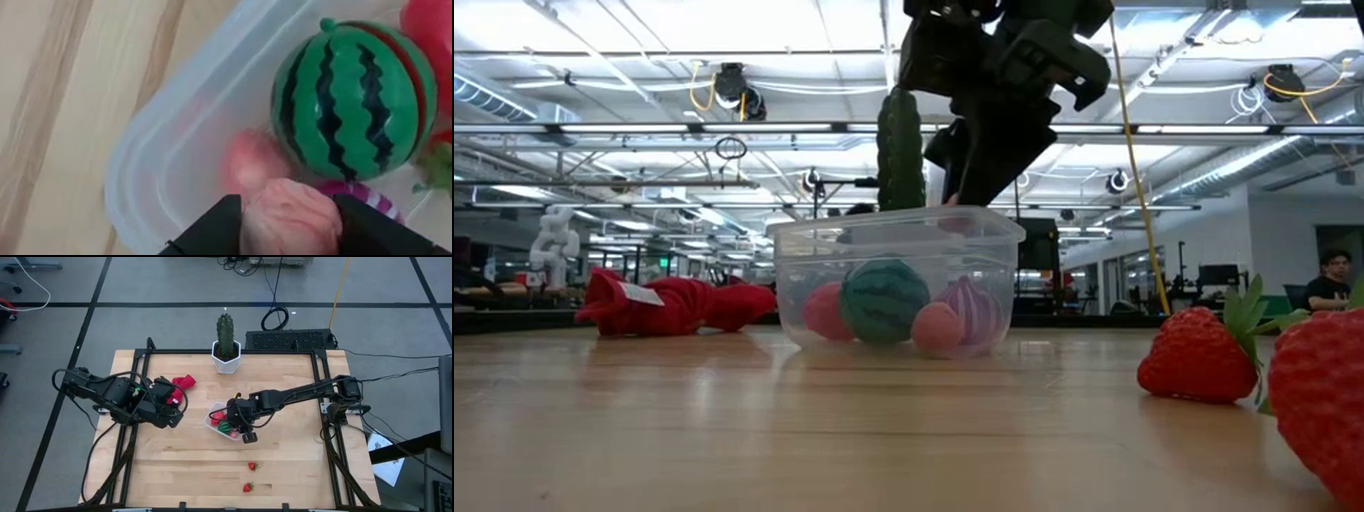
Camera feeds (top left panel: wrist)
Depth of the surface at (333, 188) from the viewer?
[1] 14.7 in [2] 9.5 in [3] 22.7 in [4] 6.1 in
[4] 6.1 in
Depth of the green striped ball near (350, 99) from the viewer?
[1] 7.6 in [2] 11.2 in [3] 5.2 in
[3] 5.2 in
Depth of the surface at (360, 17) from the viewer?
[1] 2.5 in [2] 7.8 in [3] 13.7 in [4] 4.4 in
[2] 7.8 in
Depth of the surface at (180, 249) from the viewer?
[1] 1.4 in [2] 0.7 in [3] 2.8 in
[3] 2.8 in
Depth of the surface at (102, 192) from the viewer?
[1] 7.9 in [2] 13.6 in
[1] 7.9 in
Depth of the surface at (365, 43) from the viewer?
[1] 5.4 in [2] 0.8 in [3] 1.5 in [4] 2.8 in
[1] 5.4 in
